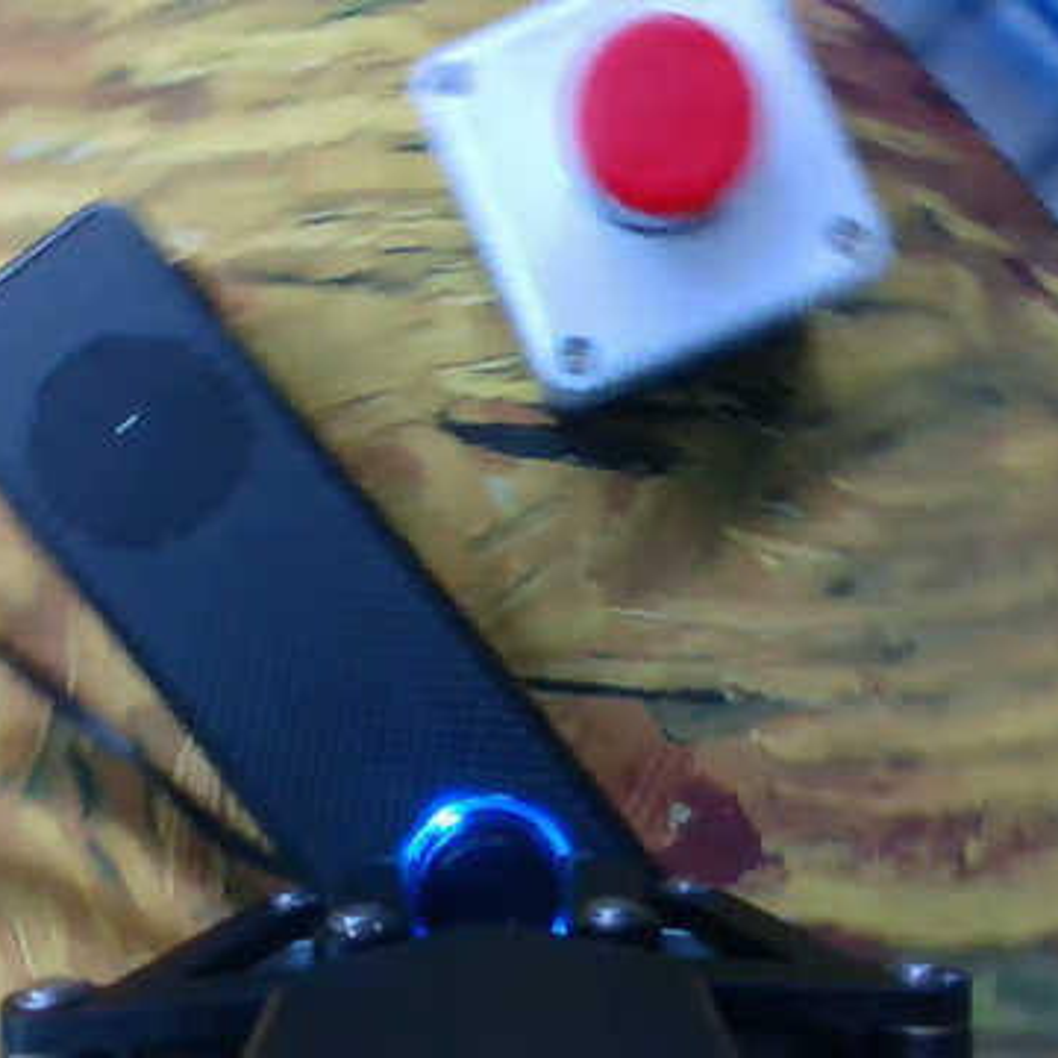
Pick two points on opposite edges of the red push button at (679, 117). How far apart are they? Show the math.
Actual size ≈ 3.1 cm
Edge pixels: (577, 117), (756, 117)
Size in pixels = 756 − 577 = 179 px
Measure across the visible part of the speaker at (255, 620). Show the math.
Actual size ≈ 5.6 cm
Edge pixels: (162, 694), (384, 520)
Size in pixels = √((384 − 162)² + (694 − 520)²) = 282 px
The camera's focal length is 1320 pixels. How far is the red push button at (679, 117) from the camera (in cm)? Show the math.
Distance from the camera = focal length × actual size ÷ size in pixels = 1320 × 3.1 ÷ 179 = 22.9 cm
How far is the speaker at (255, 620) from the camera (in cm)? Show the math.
Distance from the camera = focal length × actual size ÷ size in pixels = 1320 × 5.6 ÷ 282 = 26.2 cm
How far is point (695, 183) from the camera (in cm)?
22.7
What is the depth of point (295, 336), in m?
0.322
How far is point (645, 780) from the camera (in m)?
0.318
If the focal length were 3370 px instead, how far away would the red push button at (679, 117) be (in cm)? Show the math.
Distance from the camera = focal length × actual size ÷ size in pixels = 3370 × 3.1 ÷ 179 = 58.4 cm
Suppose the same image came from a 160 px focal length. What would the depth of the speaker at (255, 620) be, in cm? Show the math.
Distance from the camera = focal length × actual size ÷ size in pixels = 160 × 5.6 ÷ 282 = 3.2 cm
